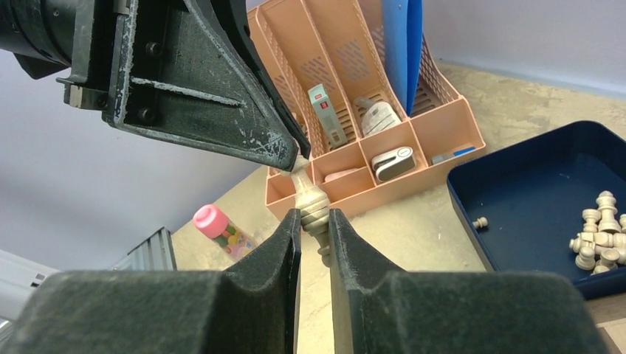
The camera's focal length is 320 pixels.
Centering the tool tip on the dark blue tray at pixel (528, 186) calls for a sideways translation of 277 millimeters to the right.
Looking down the gripper's axis, the fingertips are behind the dark blue tray by 175 millimeters.
